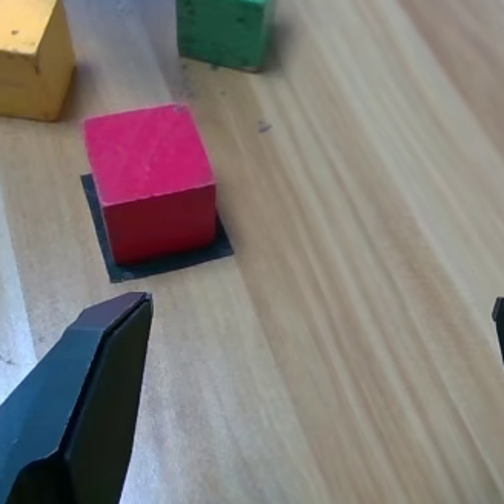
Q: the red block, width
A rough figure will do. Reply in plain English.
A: The span of the red block from edge to edge is 4 cm.
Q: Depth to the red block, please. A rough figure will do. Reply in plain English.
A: The red block is at a depth of 21 cm.
